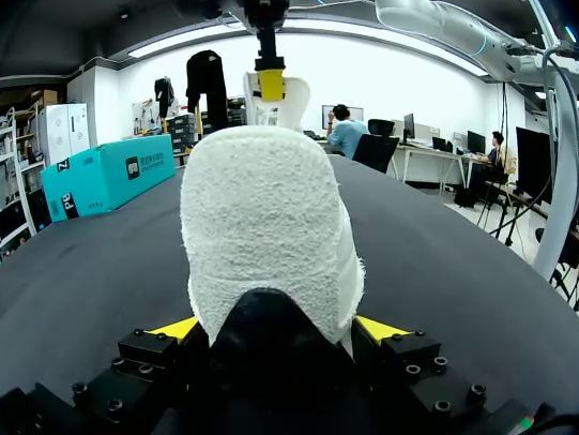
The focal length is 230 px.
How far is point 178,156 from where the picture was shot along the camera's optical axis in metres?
2.606

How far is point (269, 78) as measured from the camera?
171mm

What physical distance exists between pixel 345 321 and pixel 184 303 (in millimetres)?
126

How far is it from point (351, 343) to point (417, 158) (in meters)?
3.943

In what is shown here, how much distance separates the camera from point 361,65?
9.018 feet

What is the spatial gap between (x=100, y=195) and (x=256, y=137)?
51.5 cm

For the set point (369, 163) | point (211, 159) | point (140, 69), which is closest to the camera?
point (211, 159)

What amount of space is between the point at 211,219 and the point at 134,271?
18.4 cm

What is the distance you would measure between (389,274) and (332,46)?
3632 millimetres

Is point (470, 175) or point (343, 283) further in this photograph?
point (470, 175)

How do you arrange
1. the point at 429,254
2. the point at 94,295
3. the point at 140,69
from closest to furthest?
the point at 94,295 → the point at 429,254 → the point at 140,69

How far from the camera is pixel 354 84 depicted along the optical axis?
2.853 m

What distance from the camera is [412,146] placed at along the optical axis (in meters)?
2.747

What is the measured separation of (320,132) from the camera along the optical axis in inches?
120.38

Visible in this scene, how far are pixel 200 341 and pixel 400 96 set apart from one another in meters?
3.921

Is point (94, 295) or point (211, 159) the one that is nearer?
point (211, 159)

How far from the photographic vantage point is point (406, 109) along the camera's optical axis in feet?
9.839

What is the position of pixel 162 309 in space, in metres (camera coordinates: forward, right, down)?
(0.143, -0.098, 0.069)

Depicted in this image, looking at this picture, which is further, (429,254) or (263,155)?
(429,254)

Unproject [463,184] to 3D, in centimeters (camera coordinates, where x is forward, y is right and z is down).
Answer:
(301.4, 299.9, -62.6)

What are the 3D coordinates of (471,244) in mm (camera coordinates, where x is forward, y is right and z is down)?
(219, 234, 29)

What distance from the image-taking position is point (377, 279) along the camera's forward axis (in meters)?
0.176

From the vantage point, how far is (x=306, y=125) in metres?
3.045
